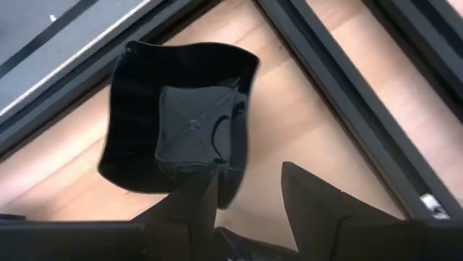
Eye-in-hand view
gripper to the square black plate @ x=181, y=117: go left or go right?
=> Left, as far as I can tell.
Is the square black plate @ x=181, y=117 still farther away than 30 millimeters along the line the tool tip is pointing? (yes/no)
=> Yes
